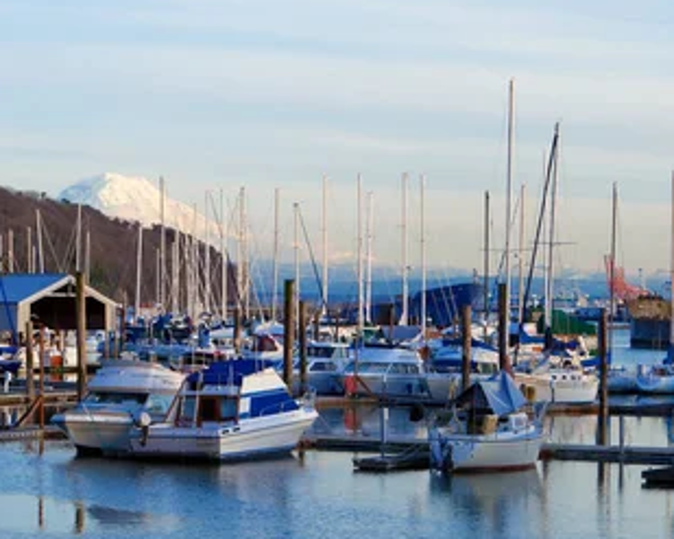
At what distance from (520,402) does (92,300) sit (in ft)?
136

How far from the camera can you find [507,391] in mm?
40475

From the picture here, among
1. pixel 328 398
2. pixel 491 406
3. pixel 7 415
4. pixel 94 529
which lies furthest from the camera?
pixel 328 398

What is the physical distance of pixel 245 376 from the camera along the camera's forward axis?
139 feet

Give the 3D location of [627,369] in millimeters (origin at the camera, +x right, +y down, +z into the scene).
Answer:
(12504, 4319, 76554)

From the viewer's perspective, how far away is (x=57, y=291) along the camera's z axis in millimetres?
77545

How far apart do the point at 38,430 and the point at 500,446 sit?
1357 cm

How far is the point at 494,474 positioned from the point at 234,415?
639 cm

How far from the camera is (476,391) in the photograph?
40.5 meters

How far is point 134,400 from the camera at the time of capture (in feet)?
145

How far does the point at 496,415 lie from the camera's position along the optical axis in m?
40.3

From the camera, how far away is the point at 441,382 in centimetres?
6236

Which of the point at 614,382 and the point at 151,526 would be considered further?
the point at 614,382

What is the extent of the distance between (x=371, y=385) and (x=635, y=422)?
32.9 feet

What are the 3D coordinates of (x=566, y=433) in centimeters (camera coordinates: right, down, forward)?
(696, 497, 5396)

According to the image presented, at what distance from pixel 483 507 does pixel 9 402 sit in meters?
24.8

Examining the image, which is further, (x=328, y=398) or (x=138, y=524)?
(x=328, y=398)

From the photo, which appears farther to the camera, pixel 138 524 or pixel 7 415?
pixel 7 415

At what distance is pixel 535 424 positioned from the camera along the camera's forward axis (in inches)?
1627

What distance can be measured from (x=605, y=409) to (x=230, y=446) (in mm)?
13803

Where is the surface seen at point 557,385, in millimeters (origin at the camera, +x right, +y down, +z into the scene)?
(7811, 4096, 63022)

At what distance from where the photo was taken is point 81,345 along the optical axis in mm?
54697

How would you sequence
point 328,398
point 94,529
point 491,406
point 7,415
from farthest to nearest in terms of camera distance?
point 328,398 → point 7,415 → point 491,406 → point 94,529
